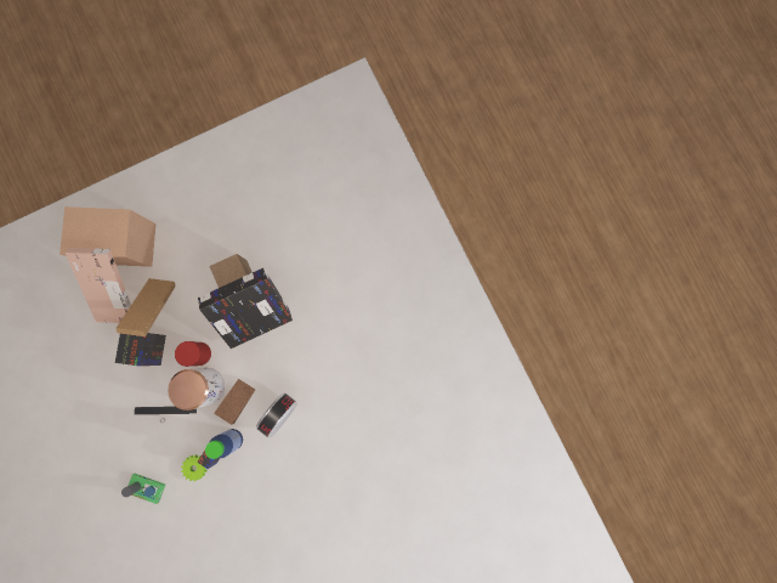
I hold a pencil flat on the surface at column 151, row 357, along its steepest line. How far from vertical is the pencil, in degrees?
0°
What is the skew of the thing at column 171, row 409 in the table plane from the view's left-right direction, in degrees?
1°
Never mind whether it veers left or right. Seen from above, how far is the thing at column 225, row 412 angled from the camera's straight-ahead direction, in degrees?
35°
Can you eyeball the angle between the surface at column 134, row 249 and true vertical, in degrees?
0°
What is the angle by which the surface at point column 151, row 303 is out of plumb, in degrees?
47°
